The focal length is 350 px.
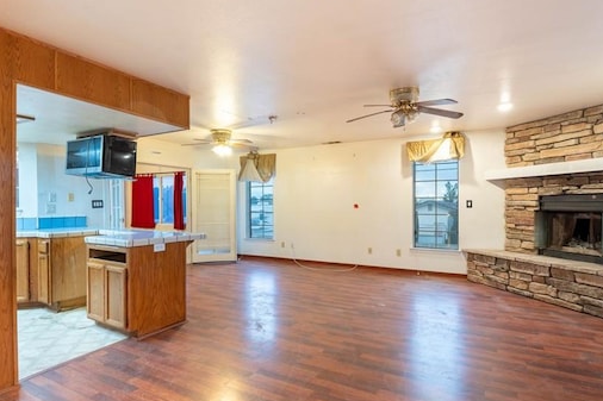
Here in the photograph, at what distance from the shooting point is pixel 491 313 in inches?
157

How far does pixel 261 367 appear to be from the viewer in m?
2.66

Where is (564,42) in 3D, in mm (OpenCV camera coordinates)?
(1935, -1166, 2624)

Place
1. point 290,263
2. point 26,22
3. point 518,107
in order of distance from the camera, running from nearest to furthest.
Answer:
point 26,22 < point 518,107 < point 290,263

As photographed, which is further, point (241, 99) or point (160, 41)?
point (241, 99)

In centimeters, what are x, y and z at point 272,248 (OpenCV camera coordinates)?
(-65, 106, 772)

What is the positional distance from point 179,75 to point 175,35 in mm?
791

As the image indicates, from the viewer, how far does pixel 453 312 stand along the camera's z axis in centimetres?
403

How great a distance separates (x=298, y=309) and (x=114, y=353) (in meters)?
1.96

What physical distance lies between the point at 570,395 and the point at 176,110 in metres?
4.04

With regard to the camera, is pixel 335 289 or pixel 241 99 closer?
pixel 241 99

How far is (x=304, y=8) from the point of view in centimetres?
211

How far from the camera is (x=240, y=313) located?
395 centimetres

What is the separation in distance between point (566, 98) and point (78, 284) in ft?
20.2

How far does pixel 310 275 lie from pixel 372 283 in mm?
1148

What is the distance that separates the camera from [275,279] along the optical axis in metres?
5.79

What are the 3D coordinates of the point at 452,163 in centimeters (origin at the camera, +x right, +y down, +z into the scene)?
(260, -63, 608)

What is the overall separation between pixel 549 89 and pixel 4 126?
4.88m

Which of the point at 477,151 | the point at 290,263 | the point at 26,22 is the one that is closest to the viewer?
the point at 26,22

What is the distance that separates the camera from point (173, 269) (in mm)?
3527

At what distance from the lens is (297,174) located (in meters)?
7.44

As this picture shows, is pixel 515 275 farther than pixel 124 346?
Yes

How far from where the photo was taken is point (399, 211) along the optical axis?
6.40m
